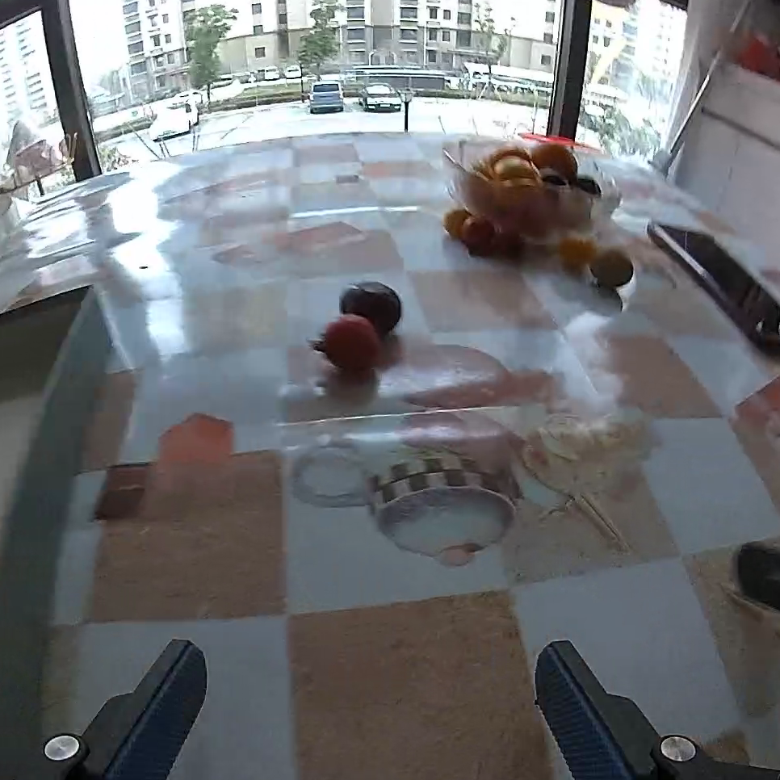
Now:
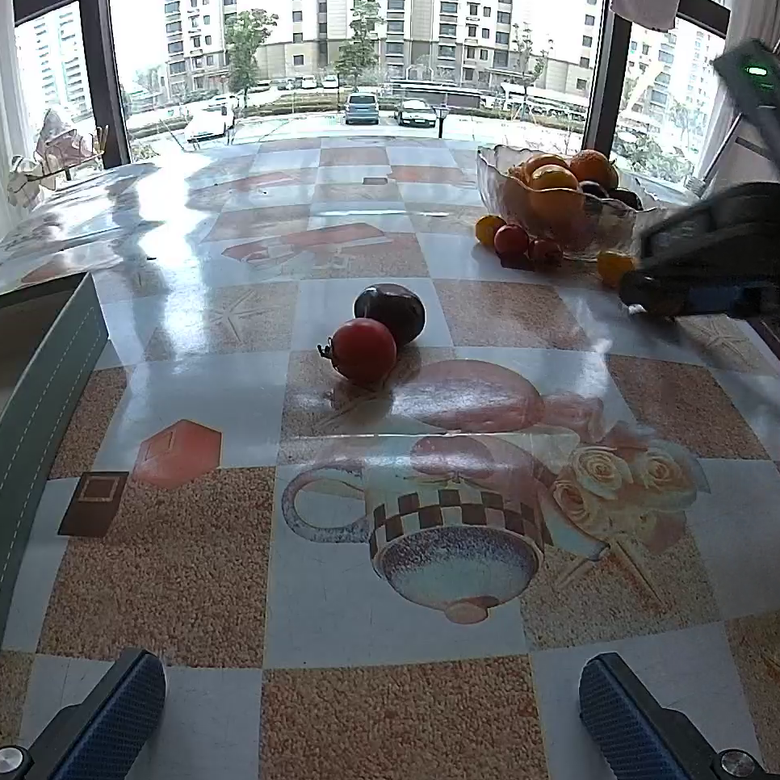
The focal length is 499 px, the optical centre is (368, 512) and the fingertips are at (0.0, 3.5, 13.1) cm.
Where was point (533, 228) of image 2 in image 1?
[497, 219]
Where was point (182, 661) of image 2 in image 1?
[215, 615]
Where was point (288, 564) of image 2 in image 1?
[300, 527]
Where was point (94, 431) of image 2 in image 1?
[114, 429]
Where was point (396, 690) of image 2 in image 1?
[401, 624]
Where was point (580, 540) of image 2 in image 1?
[548, 494]
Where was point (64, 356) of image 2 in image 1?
[79, 365]
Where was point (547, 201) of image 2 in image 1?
[510, 193]
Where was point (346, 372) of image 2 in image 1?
[337, 363]
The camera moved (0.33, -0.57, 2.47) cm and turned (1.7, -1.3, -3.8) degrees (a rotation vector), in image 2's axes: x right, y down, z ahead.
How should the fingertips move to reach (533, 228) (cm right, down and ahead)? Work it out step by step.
Same point in image 1: (497, 219)
Lens distortion: too large to triangulate
Depth: about 24.4 cm
Right of the camera: about 9.5 cm
Down from the camera: about -16.5 cm
From the fingertips = (right, down, depth) - fingertips = (9.5, -16.5, 24.4) - (0.0, 3.5, 13.1) = (9.5, -20.0, 11.3) cm
Would closing now pinch that exact spot? no
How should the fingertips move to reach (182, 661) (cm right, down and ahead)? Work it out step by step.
Same point in image 1: (215, 615)
Lens distortion: too large to triangulate
Depth: about 11.4 cm
Right of the camera: about -4.6 cm
Down from the camera: about 3.7 cm
From the fingertips = (right, down, depth) - fingertips = (-4.6, 3.7, 11.4) - (0.0, 3.5, 13.1) = (-4.6, 0.2, -1.7) cm
Would closing now pinch that exact spot? maybe
